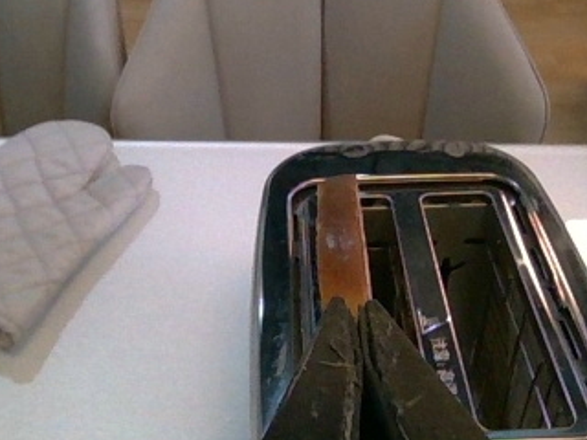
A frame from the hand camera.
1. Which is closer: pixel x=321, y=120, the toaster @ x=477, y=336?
The toaster @ x=477, y=336.
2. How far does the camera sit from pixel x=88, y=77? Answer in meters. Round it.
0.85 meters.
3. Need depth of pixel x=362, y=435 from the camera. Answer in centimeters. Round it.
9 centimeters.
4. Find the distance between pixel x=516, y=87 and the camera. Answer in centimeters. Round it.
80 centimeters.
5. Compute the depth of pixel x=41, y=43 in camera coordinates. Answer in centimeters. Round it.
92 centimeters.
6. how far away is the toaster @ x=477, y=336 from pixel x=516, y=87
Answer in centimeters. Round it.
46 centimeters.
